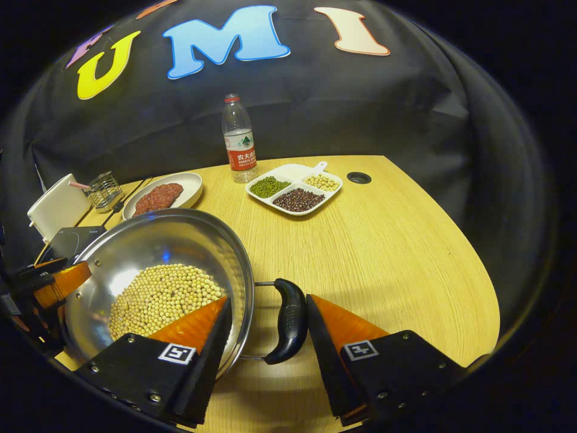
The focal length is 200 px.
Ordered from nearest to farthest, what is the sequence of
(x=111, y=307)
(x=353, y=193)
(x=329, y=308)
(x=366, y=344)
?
1. (x=366, y=344)
2. (x=329, y=308)
3. (x=111, y=307)
4. (x=353, y=193)

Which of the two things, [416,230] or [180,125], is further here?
[180,125]

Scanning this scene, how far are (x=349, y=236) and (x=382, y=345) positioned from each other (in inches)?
8.51

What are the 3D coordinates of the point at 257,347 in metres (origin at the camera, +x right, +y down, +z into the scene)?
(-0.026, 0.152, 0.152)

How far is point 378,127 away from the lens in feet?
1.473

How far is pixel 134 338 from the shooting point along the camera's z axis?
53 millimetres

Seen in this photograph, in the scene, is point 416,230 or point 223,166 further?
point 223,166

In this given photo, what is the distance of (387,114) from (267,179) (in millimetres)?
405

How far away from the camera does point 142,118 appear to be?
386 millimetres

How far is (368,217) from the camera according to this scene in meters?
0.302

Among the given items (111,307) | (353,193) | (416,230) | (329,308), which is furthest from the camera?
(353,193)

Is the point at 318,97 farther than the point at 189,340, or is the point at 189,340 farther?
the point at 318,97

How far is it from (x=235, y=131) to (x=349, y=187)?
0.265 meters

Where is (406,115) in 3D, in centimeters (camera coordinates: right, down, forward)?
(35.1, -32.7, 40.3)

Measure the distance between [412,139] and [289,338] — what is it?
62.1 centimetres

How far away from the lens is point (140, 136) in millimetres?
423

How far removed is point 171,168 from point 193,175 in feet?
0.580

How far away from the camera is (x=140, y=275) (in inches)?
8.08

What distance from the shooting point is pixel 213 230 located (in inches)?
7.62

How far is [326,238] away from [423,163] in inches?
19.21

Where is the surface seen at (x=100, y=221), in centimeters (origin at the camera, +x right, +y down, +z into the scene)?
(-51.5, 1.0, 34.3)

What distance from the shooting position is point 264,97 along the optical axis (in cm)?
40.6

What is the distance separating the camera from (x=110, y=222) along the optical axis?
0.329m
